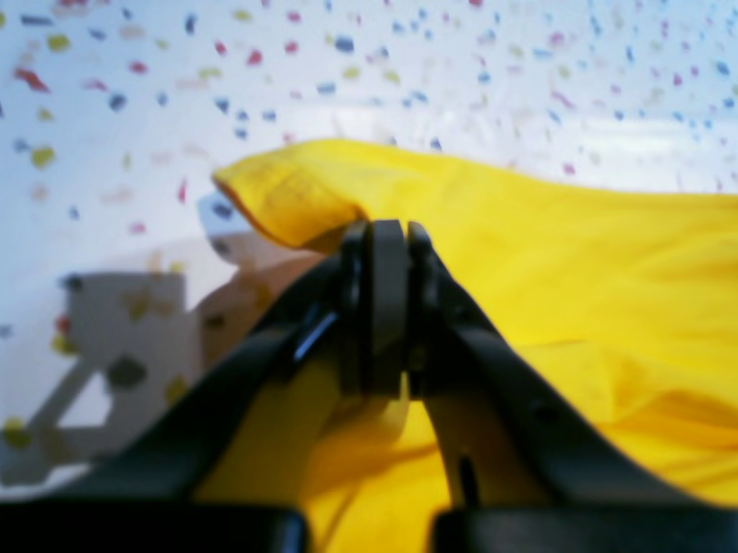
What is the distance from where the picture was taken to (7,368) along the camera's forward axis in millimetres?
167

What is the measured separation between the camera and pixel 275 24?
0.26 meters

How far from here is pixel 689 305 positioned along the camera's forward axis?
0.21 metres

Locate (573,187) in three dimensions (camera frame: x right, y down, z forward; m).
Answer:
(0.113, -0.049, 0.226)

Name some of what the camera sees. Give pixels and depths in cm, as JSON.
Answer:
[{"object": "T-shirt", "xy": [613, 307], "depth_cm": 20.6}, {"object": "table", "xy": [75, 153], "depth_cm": 20.4}]

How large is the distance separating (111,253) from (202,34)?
0.461 ft

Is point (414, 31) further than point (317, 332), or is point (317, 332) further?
point (414, 31)

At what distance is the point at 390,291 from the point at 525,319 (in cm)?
12.3

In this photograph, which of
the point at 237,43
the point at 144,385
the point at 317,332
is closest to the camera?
the point at 317,332

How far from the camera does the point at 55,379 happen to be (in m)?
0.17

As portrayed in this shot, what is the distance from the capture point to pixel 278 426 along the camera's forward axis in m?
0.07

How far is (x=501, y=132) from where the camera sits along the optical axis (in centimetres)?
25.7

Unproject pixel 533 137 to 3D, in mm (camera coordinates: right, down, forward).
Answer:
(104, -87, 260)

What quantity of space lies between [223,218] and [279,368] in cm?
15.1

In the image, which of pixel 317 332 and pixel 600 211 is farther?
pixel 600 211

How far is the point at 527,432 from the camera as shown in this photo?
0.06 meters

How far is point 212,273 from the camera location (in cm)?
19.6

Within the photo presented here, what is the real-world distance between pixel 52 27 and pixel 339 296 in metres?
0.25
